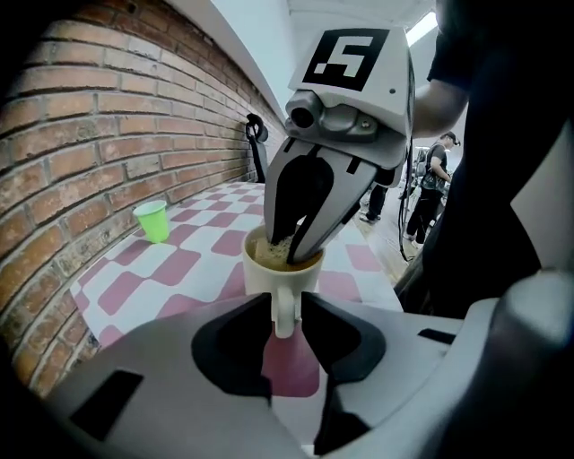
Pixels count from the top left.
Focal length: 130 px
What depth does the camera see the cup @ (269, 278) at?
12.1cm.
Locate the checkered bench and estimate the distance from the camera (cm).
(179, 268), 19.3cm
